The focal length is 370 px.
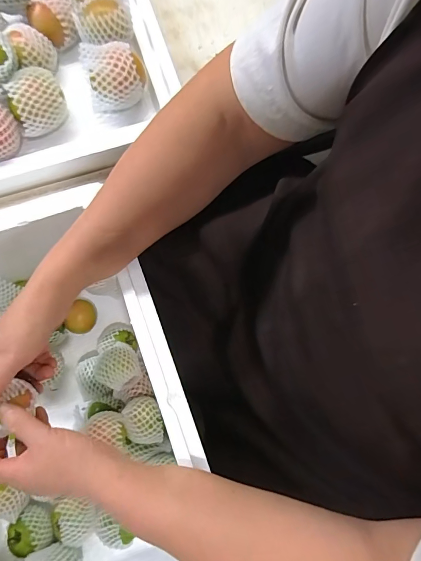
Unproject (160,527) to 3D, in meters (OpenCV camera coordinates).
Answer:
(-0.041, 0.196, 0.281)

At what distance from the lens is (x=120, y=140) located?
40.3cm

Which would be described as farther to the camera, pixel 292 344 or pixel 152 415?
pixel 152 415

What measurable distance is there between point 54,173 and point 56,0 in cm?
18.7

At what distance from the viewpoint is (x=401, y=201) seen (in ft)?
0.677

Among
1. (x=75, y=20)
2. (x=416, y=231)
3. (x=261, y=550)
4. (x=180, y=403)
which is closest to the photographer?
(x=416, y=231)

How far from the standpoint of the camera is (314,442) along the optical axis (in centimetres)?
41.4

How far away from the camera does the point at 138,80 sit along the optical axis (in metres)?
0.401

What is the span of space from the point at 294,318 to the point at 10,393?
283 mm

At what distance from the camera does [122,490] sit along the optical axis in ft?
0.956

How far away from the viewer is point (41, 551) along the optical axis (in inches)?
16.84

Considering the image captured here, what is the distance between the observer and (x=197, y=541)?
0.277 meters

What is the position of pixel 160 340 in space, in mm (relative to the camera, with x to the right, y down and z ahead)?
(-54, 63, 376)

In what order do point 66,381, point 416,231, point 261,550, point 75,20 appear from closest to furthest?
point 416,231
point 261,550
point 75,20
point 66,381

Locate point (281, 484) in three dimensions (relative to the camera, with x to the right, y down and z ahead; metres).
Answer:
(0.092, 0.275, 0.495)

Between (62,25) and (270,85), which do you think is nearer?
(270,85)

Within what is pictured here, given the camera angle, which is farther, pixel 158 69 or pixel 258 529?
pixel 158 69

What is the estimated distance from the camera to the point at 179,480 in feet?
1.018

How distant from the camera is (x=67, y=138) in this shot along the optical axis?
420 millimetres

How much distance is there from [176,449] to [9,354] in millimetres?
180

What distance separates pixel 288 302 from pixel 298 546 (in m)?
0.201

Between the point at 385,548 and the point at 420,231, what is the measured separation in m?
0.226

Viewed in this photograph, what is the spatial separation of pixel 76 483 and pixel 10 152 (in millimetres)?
339
